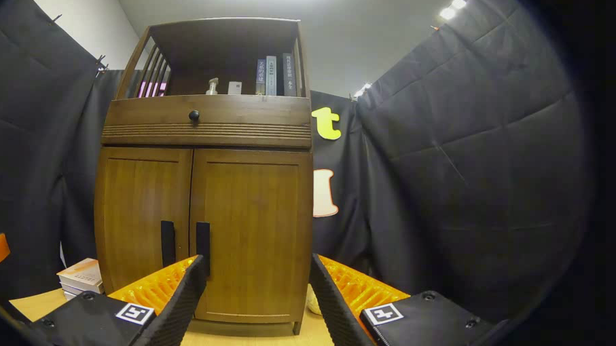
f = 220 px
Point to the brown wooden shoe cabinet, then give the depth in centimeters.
<206, 188>, 44 cm
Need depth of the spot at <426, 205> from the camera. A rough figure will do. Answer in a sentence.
It's about 87 cm away.
